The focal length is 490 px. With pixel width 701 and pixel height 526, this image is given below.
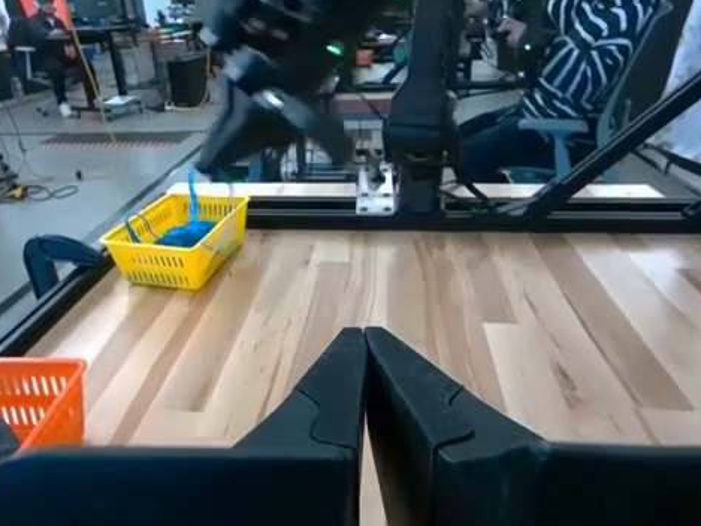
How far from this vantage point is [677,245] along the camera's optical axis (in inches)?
23.01

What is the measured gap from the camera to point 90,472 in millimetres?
34

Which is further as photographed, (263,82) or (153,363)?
(153,363)

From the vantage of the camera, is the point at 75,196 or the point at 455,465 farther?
the point at 75,196

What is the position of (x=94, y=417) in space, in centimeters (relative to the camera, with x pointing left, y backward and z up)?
(19.0, -34.7, -11.5)

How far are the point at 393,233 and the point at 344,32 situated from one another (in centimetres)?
31.8

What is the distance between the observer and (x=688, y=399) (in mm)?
363

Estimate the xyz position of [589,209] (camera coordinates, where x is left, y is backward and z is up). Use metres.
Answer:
(-0.310, -0.646, 0.069)

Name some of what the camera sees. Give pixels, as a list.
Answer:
- seated person [589, 69]

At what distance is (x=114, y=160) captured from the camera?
13.191ft

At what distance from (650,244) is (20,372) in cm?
65.0

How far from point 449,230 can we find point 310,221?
181 millimetres

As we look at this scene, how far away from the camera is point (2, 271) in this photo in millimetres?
2360

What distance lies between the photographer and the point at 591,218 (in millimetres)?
615

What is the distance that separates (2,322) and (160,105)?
14.448 feet

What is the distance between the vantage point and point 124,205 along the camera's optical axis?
3.13m

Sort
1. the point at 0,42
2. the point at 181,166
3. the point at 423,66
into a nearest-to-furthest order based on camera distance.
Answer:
the point at 423,66 → the point at 181,166 → the point at 0,42

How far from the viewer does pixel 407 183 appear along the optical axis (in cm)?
61.5
